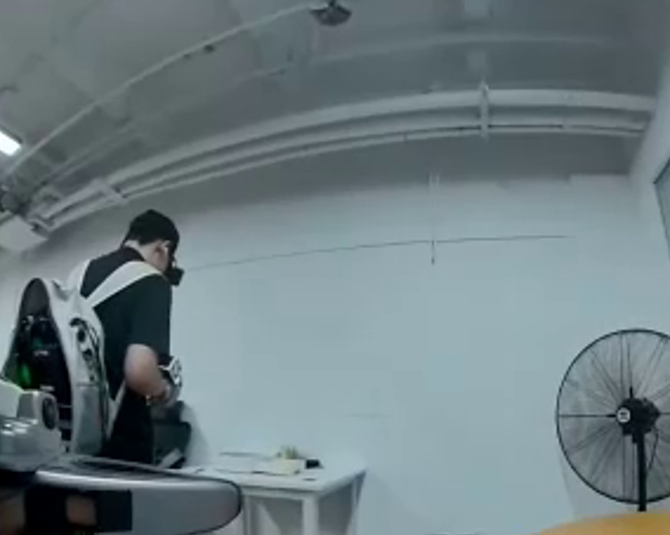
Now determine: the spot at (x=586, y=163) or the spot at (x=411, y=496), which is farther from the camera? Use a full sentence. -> Of the spot at (x=586, y=163) and the spot at (x=411, y=496), the more distant from the viewpoint is the spot at (x=586, y=163).
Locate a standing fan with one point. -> (x=638, y=411)
